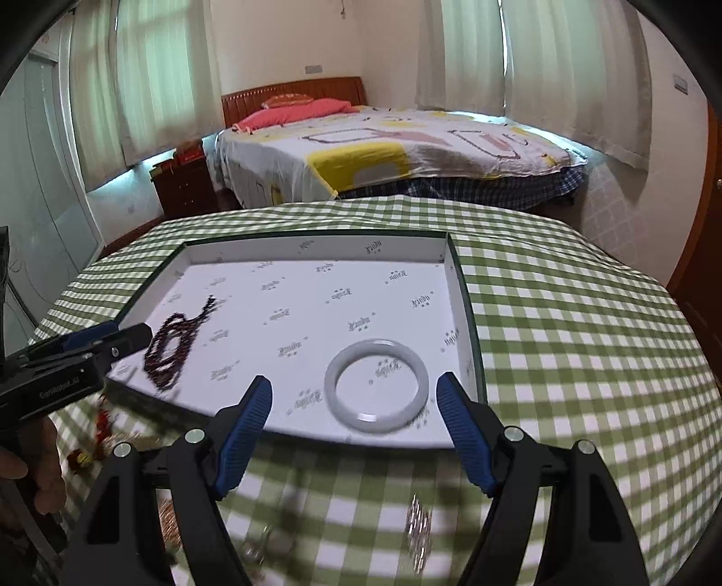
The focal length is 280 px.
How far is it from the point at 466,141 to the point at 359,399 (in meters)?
0.859

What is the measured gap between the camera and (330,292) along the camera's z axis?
10.14 inches

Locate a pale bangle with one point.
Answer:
(377,386)

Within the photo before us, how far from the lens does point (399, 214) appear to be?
414 mm

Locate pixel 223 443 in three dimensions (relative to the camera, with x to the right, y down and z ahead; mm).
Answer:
(-37, 39, 66)

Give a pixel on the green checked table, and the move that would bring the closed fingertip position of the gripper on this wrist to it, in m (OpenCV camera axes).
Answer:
(587, 324), offset (0.229, -0.021, 0.069)

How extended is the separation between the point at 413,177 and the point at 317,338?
1.553ft

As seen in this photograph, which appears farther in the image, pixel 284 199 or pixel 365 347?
pixel 284 199

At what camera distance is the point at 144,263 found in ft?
1.203

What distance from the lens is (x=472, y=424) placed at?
7.4 centimetres

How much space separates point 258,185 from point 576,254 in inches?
34.27

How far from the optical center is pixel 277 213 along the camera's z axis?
43.6 centimetres

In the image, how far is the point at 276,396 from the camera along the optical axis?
18.1cm

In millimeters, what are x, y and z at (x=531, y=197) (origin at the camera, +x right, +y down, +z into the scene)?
(683, -429, 830)

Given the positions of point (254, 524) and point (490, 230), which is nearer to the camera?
point (254, 524)

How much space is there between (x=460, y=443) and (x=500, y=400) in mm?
111

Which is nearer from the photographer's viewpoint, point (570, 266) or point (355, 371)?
point (355, 371)

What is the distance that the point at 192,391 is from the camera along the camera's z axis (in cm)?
18.5

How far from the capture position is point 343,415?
0.163 metres

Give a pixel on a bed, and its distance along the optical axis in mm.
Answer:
[406,153], 510 mm
